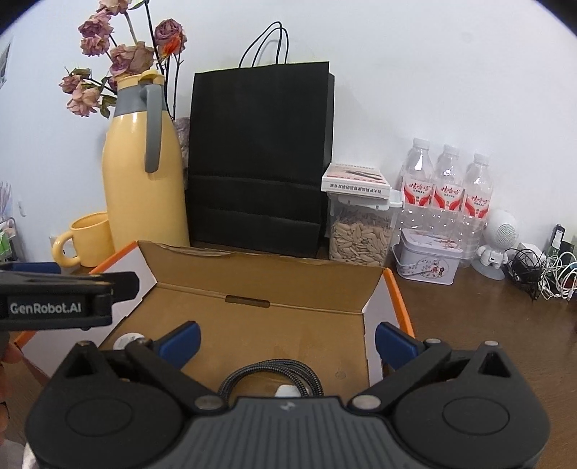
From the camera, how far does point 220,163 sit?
0.443m

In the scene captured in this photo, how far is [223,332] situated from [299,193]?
9.84 inches

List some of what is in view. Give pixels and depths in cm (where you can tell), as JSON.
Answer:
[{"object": "braided cable", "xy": [274, 375]}, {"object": "open cardboard box", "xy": [260, 325], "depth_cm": 30.5}]

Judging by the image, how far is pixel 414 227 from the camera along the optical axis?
452 millimetres

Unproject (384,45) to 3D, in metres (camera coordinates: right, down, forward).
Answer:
(0.181, -0.408, 0.363)

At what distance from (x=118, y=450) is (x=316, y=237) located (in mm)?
426

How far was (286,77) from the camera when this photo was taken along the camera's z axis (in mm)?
350

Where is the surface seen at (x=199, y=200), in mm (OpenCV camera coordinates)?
(-169, -113, 479)

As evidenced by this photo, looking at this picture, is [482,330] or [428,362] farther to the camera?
[482,330]

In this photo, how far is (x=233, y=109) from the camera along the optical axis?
1.310ft

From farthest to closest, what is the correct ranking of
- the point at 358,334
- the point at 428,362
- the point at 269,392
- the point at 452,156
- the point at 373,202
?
the point at 452,156 → the point at 373,202 → the point at 358,334 → the point at 269,392 → the point at 428,362

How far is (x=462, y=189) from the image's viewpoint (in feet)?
1.340

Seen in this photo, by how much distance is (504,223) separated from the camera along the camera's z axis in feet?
1.280

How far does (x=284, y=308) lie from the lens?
333 mm

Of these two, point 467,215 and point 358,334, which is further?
point 467,215

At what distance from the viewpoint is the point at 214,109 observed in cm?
40.5

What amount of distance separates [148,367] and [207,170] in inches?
17.56

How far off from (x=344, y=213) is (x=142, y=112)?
0.349 metres
